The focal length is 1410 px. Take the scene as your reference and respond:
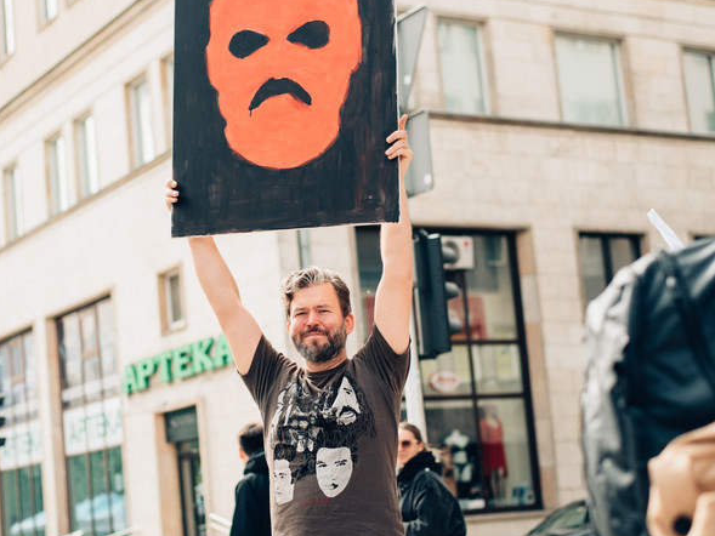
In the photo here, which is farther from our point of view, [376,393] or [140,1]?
[140,1]

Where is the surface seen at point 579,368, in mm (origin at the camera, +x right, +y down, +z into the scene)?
(3709, 1677, 23851)

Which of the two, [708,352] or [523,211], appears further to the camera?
[523,211]

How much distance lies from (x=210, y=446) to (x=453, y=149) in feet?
20.4

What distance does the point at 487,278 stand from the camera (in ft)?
76.7

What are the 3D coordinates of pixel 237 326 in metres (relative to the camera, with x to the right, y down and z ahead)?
(-0.36, 0.18, 4.18)

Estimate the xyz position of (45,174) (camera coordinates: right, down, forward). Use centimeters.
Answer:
(-630, -190, 2815)

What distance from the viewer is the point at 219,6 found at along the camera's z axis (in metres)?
4.17

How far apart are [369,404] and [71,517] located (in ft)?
80.2

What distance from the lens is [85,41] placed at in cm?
2629

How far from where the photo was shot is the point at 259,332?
423 centimetres

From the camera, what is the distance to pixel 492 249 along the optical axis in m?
23.4

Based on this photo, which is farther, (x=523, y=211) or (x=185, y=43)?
(x=523, y=211)

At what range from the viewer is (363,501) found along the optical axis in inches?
153

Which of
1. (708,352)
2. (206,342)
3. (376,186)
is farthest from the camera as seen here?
(206,342)

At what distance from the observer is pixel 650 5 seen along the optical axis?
25979mm

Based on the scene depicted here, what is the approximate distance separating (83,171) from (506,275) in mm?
8709

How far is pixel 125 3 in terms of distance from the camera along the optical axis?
82.8 ft

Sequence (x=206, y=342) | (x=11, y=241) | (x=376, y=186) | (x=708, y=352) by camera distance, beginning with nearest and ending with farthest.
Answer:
(x=708, y=352) < (x=376, y=186) < (x=206, y=342) < (x=11, y=241)

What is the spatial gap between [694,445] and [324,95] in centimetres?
236

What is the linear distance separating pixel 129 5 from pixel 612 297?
2355 cm

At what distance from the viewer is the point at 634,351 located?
2.03 meters

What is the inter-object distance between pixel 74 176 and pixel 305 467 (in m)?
23.8
